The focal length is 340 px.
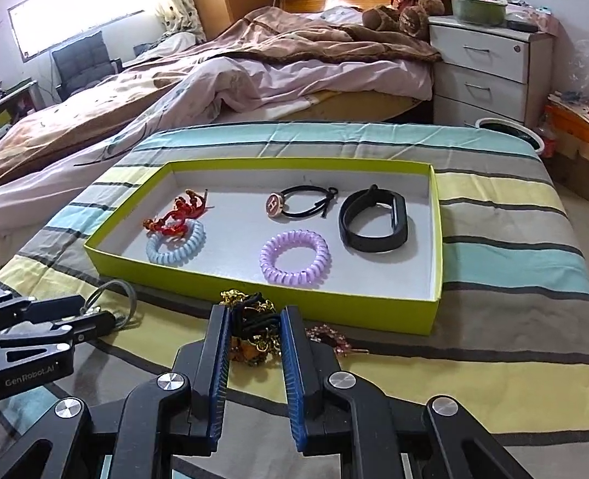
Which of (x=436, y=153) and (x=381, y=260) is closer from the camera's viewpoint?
(x=381, y=260)

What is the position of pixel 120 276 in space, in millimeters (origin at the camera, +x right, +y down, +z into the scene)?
(-146, 32, 257)

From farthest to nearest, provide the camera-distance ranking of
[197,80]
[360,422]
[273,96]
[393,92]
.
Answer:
[393,92] → [273,96] → [197,80] → [360,422]

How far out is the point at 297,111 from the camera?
2.966 feet

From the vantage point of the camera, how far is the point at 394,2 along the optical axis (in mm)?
1285

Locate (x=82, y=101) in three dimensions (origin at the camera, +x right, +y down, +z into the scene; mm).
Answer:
(-1053, -707, 1353)

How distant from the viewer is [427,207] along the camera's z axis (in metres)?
0.279

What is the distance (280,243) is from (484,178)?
0.714ft

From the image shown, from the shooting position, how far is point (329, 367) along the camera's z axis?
0.087 meters

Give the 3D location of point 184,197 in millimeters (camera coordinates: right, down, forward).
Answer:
(-119, -46, 353)

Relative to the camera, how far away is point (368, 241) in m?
0.242

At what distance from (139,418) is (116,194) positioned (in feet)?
1.284

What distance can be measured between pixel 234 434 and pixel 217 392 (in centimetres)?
10.9

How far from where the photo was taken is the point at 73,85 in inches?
77.91

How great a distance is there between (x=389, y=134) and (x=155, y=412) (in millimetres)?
397

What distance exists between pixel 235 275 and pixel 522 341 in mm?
209

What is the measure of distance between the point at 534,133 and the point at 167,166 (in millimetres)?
1097

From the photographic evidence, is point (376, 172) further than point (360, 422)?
Yes

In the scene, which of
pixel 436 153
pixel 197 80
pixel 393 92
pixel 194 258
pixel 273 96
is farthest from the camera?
pixel 393 92

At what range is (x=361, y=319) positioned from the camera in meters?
0.195

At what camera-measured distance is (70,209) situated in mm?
375

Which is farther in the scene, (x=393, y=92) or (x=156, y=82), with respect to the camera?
(x=156, y=82)

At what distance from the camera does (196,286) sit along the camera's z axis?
0.223 m
